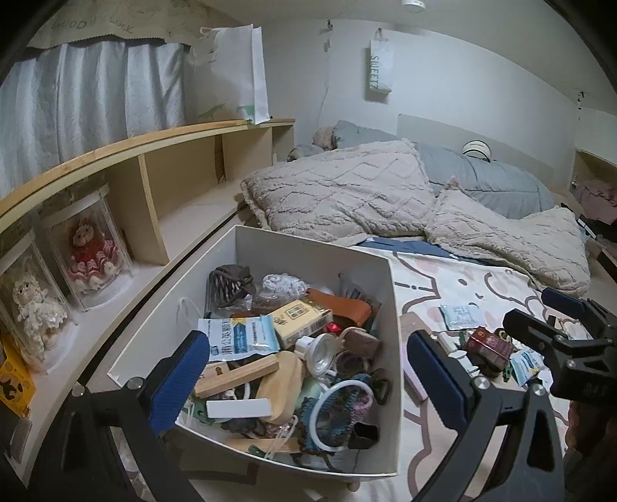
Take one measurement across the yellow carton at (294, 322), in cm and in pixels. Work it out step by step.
Real size ≈ 6.8 cm
Endpoints: (276, 332), (324, 308)
Apparent size = √((324 - 276)² + (332 - 308)²) = 54 px
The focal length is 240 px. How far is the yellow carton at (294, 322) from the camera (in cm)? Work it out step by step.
Depth = focal length · real size / apparent size = 240 · 6.8 / 54 = 30.2 cm
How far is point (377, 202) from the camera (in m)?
0.671
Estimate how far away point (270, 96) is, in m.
1.081
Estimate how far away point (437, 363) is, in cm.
7.9
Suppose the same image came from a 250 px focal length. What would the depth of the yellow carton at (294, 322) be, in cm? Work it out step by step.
Depth = focal length · real size / apparent size = 250 · 6.8 / 54 = 31.5 cm
